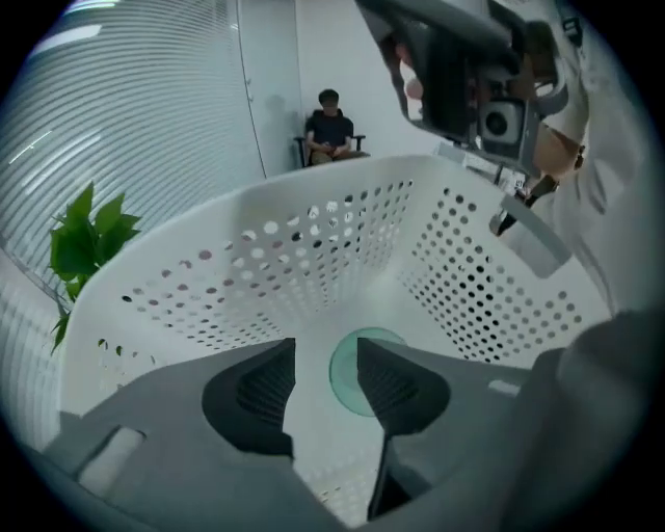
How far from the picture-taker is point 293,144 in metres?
1.347

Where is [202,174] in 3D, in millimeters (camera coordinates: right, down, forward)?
(-523, -363, 469)

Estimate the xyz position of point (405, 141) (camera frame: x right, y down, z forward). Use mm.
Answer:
(961, -1613, 1640)

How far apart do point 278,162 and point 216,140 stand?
71.0cm

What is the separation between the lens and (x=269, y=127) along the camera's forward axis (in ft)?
2.760

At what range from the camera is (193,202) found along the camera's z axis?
0.466 m

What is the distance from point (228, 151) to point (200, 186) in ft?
0.818

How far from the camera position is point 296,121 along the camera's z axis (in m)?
1.263

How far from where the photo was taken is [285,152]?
3.957 feet

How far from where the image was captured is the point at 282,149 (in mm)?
1127

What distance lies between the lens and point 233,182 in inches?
26.29

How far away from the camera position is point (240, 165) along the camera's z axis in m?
0.688

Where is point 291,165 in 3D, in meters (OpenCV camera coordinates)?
(-0.413, -0.995, 1.401)

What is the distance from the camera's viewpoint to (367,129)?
1601mm
